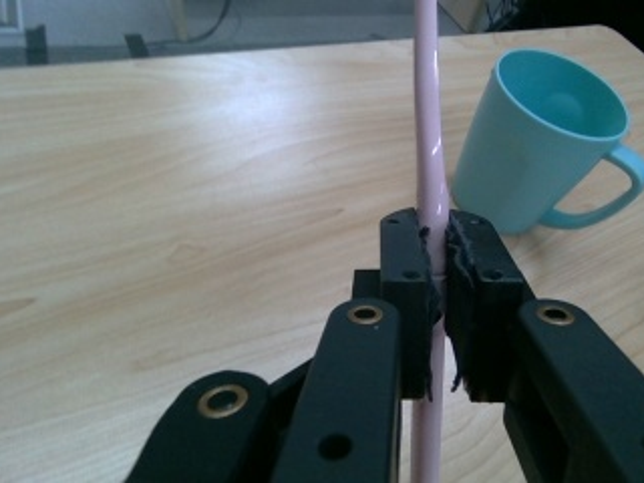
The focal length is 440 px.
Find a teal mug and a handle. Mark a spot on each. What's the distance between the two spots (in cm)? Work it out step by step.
Teal mug: at (518, 159), depth ≈ 25.9 cm
Handle: at (624, 155), depth ≈ 25.5 cm
Difference across the image ≈ 6.2 cm
Depth difference = 25.9 − 25.5 = 0.4 cm
Straight-line distance = √(difference across the image² + depth difference²) = √(6.2² + 0.4²) = 6.2 cm
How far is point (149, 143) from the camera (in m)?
0.294
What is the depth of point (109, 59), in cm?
128.3
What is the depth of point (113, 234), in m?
0.249
